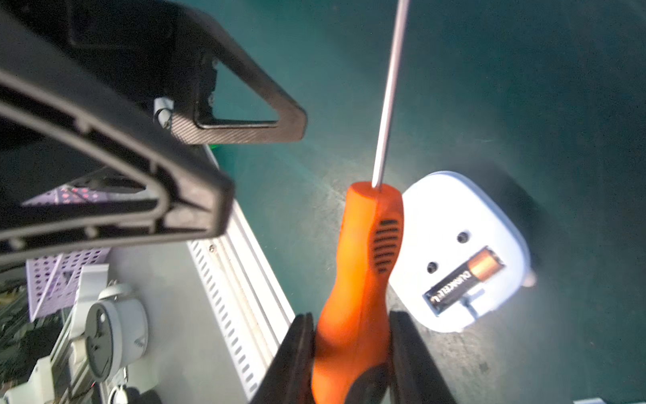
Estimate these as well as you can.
Check whether the distance from the camera to the battery located at (464, 280) is below 25 cm.
(1) Yes
(2) No
1

From this vantage point, how far off is the surface at (312, 50)?
(1) 44.2 cm
(2) 29.7 cm
(3) 19.9 cm
(4) 65.9 cm
2

Which lies at a shorter distance from the camera: the surface at (346, 76) or the screwdriver located at (360, 276)?
(1) the screwdriver located at (360, 276)
(2) the surface at (346, 76)
1

What is the true 3D distance from the surface at (534, 386) to the surface at (346, 76)?
(1) 14.2 cm
(2) 28.4 cm
2

The surface at (546, 104) or the surface at (295, 365): which one is nearer the camera?
(1) the surface at (295, 365)
(2) the surface at (546, 104)
1

Camera-wise, the surface at (477, 379) or the surface at (527, 57), which is closer?
(1) the surface at (527, 57)
(2) the surface at (477, 379)
1

How far away does the surface at (534, 386) sit from the point where this was shot?
(1) 41.5 cm
(2) 12.8 cm
(3) 18.9 cm
(4) 28.0 cm
3

